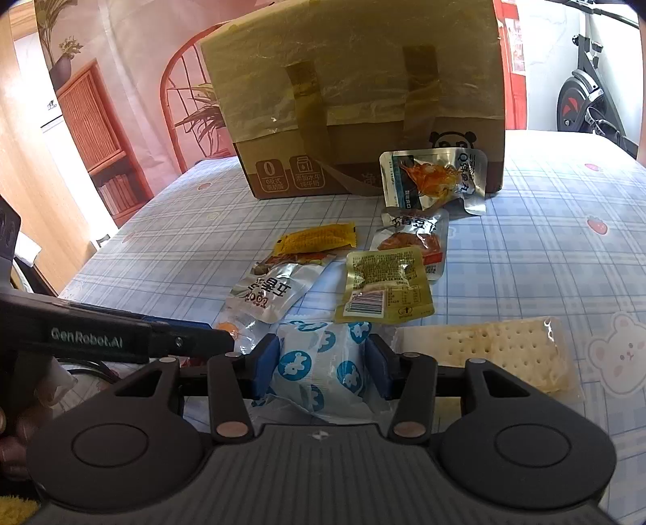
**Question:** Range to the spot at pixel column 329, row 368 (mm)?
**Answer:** Roughly 122 mm

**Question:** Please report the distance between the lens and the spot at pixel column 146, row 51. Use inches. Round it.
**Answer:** Roughly 19 in

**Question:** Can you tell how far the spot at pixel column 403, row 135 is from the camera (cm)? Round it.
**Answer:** Roughly 26 cm

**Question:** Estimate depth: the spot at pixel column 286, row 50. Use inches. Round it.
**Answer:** Roughly 9 in

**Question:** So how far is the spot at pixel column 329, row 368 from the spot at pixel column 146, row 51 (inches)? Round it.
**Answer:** Roughly 31 in

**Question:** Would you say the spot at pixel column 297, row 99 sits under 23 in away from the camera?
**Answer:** Yep

